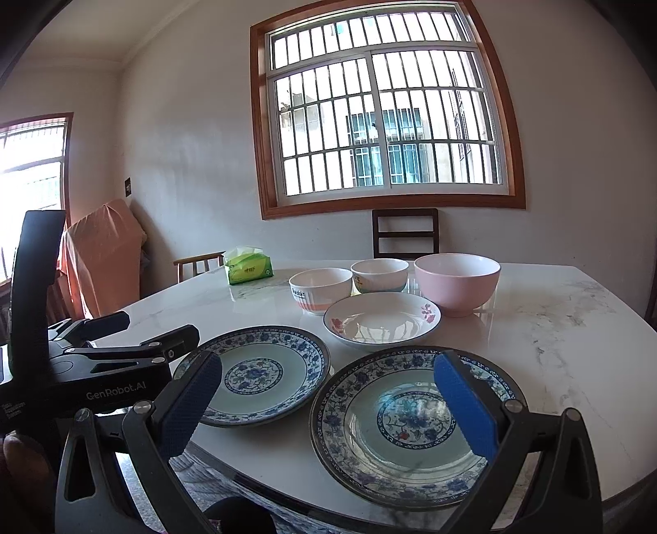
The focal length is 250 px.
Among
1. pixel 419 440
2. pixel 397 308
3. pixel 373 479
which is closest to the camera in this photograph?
pixel 373 479

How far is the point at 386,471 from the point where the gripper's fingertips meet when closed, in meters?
0.122

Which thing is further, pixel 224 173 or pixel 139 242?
pixel 139 242

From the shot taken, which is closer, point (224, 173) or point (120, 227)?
point (224, 173)

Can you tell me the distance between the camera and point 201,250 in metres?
1.779

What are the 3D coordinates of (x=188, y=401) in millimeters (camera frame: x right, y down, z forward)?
(-51, 45, 74)

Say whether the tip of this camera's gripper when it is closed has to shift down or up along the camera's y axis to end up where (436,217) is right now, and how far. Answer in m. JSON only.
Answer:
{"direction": "up", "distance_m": 0.345}

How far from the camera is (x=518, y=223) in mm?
1021

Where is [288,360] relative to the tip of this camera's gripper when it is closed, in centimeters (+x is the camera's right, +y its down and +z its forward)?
(-5.1, 7.0, 18.5)

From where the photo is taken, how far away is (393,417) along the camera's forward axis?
20.3cm

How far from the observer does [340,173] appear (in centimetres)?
148.9

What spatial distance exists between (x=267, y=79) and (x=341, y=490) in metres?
1.971

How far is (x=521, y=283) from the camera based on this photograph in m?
0.457

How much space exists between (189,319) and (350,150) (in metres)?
1.363

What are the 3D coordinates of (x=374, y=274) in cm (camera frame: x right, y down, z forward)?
(8.2, -0.7, 43.2)

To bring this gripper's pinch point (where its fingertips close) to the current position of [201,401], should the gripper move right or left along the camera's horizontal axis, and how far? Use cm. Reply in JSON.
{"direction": "left", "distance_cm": 5.1}

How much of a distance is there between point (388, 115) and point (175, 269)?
2051mm

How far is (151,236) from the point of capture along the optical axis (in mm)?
1983

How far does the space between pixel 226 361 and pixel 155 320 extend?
12.22 inches

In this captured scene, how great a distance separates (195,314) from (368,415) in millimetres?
432

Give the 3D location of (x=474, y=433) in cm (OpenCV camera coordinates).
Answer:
(5.3, 5.6, 6.7)

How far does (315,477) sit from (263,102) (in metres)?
1.792

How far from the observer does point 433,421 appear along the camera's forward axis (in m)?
0.188

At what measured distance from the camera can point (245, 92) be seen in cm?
128.9

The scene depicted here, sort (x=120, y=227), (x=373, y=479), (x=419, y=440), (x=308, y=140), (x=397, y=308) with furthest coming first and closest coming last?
(x=120, y=227) > (x=308, y=140) > (x=397, y=308) > (x=419, y=440) > (x=373, y=479)

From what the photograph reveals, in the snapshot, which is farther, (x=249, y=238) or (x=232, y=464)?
(x=249, y=238)

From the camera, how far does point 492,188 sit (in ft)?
3.618
